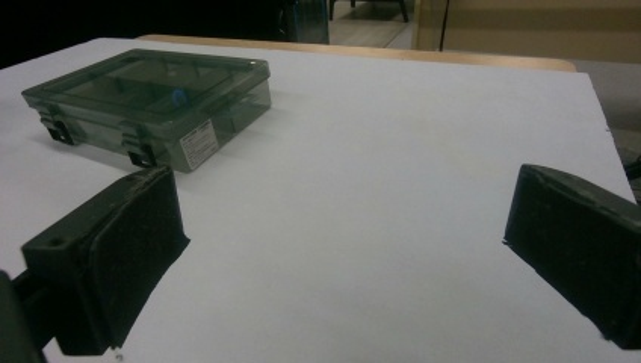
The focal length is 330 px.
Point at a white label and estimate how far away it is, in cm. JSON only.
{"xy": [198, 142], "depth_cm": 26.8}
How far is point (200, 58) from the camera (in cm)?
35.3
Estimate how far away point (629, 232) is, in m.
0.061
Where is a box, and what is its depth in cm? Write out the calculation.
Pixel: (150, 97)
Edge pixels: (24, 99), (256, 118)
Span in the image = √((256 - 24)² + (118 - 99)²) = 233 px
Actual span ≈ 21.8 cm
Depth = focal length · actual span / span in the image = 330 · 21.8 / 233 = 30.9 cm
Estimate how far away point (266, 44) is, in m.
0.601
